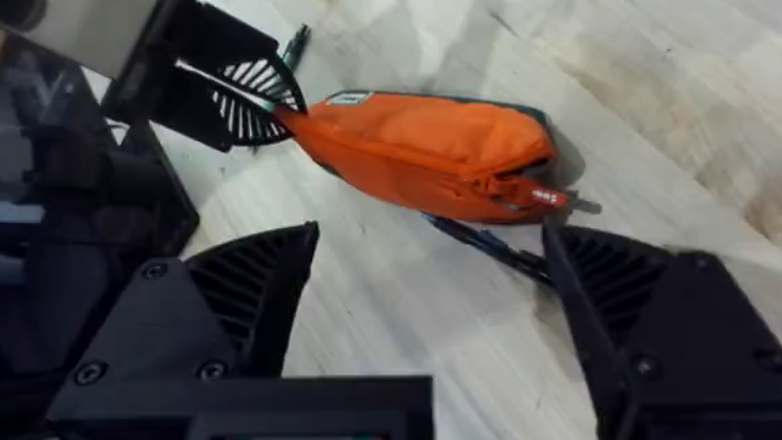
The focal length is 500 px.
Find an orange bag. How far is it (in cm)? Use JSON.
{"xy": [440, 154], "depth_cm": 31.2}
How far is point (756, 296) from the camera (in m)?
0.288
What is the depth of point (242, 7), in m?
0.573
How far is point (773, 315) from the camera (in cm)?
28.3
